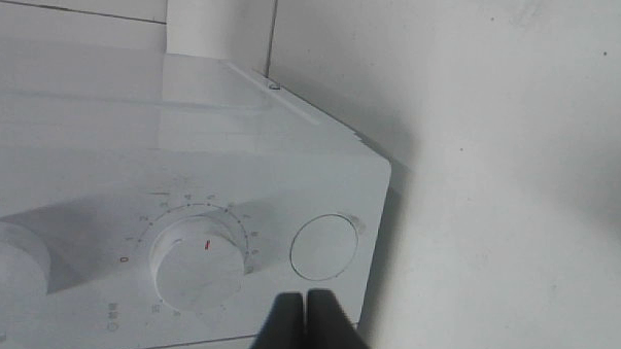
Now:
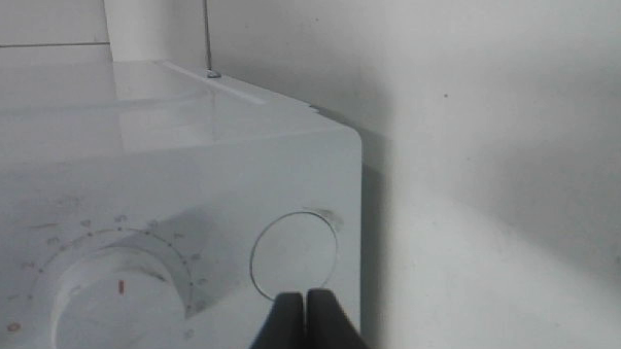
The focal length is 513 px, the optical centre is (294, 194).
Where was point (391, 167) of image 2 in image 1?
[409, 193]
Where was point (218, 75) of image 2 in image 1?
[278, 87]
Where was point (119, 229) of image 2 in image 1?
[208, 203]
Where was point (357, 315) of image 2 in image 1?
[361, 302]
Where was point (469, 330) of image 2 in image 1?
[445, 326]
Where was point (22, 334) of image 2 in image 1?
[128, 265]
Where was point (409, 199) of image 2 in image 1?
[418, 220]
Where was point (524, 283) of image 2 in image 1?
[490, 296]
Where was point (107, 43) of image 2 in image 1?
[164, 23]
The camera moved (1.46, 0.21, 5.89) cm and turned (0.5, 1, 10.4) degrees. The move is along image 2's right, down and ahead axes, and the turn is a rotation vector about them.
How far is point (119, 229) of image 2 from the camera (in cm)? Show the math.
In image 1: (208, 203)
Lens distortion: small
With the camera's turn undone = (208, 203) rotated by (-0.5, -1, -10.4) degrees = (202, 224)
Parallax in x = 202 - 119 = 83 px
Pixels from centre = 202 - 294 = -92 px
Depth = (focal length × move right - pixels from centre × move ahead) / parallax = (513 × 1.46 - (-92) × 5.89) / 83 = (748.98 - (-541.88)) / 83 = 1290.86 / 83 = 15.6 cm
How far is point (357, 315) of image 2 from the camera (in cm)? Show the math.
In image 1: (361, 302)
Lens distortion: small
With the camera's turn undone = (361, 302) rotated by (-0.5, -1, -10.4) degrees = (371, 293)
Parallax in y = 293 - 315 = -22 px
Pixels from centre = 293 - 194 = 99 px
Depth = (focal length × move down - pixels from centre × move ahead) / parallax = (513 × 0.21 - 99 × 5.89) / (-22) = (107.73 - 583.11) / (-22) = -475.38 / (-22) = 21.6 cm
